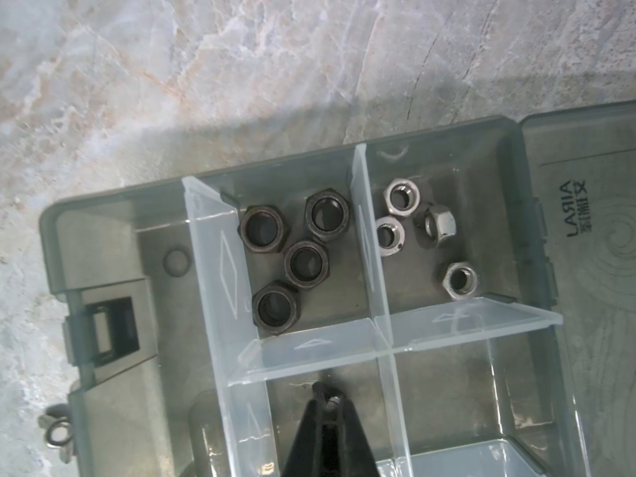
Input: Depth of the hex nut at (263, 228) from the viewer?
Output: around 152 millimetres
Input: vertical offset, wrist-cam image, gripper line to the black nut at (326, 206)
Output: up by 40 millimetres
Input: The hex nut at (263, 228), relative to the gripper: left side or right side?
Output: left
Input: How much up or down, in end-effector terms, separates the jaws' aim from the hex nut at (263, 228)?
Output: up by 31 millimetres
